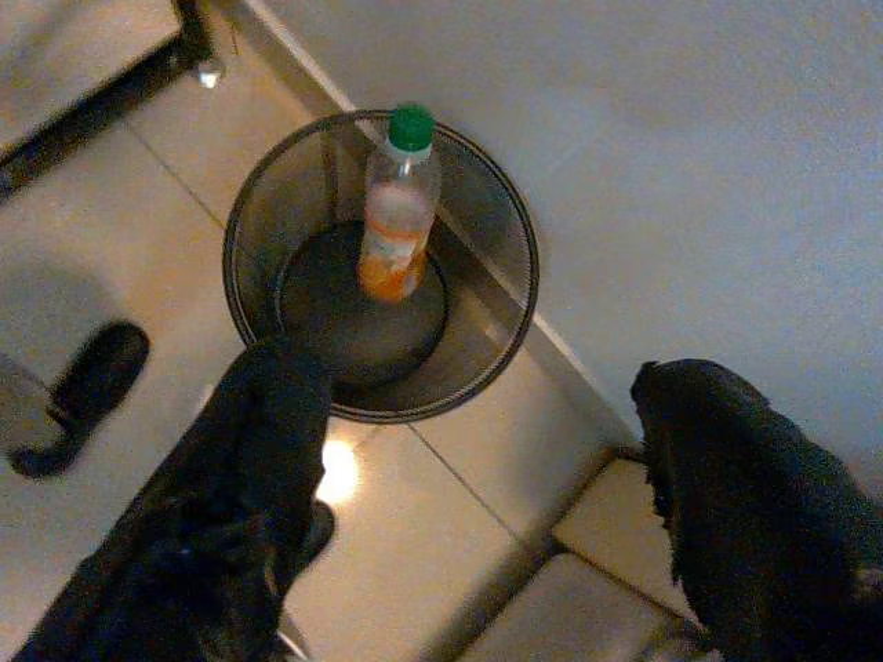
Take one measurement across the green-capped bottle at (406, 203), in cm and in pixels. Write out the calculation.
Real span ≈ 5.8 cm
Opposite edges: (364, 201), (436, 206)
Apparent span = √((436 − 364)² + (206 − 201)²) = 72 px
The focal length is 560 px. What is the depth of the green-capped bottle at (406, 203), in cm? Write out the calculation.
Depth = focal length × real span ÷ apparent span = 560 × 5.8 ÷ 72 = 45.1 cm
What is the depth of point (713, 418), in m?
0.08
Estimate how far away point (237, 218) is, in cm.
43.0
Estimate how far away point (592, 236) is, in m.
0.42
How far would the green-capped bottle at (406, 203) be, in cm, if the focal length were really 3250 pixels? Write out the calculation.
Depth = focal length × real span ÷ apparent span = 3250 × 5.8 ÷ 72 = 261.8 cm
